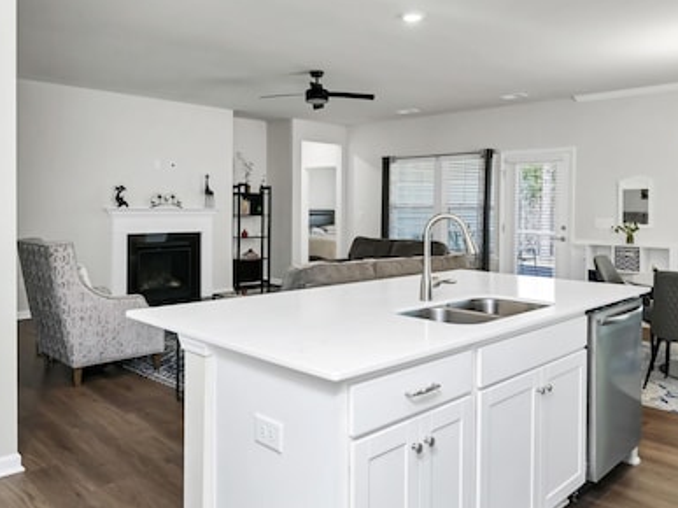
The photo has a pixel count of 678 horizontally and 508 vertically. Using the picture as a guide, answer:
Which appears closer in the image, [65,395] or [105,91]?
[65,395]

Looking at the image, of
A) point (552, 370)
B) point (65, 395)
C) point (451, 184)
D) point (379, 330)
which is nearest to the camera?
point (379, 330)

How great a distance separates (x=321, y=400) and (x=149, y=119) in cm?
641

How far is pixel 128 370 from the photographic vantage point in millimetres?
4623

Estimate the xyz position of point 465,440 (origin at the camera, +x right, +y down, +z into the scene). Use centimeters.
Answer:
(40, 60, 198)

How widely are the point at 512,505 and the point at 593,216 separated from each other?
19.1 feet

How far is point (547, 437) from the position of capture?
2.43 m

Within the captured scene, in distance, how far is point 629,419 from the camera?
3065 millimetres

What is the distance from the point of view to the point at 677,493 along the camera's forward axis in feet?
9.52

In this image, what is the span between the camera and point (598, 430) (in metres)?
2.78

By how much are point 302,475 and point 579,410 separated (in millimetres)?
1510

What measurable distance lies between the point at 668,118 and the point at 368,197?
170 inches

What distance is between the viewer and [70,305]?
13.3ft

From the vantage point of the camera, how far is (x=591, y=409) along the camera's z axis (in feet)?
9.00

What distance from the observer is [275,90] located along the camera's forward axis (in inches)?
268

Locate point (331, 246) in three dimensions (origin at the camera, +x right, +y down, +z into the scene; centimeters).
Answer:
(-14, -15, 1063)

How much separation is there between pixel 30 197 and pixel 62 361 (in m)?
2.74

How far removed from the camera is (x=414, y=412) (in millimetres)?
1775

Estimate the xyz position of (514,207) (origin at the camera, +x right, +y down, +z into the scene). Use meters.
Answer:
(2.32, -0.63, 8.07)

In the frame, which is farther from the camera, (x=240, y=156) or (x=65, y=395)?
(x=240, y=156)

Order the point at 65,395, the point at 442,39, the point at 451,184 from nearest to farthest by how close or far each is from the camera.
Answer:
1. the point at 65,395
2. the point at 442,39
3. the point at 451,184

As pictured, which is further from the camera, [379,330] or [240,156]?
[240,156]

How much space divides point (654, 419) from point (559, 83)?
12.9ft
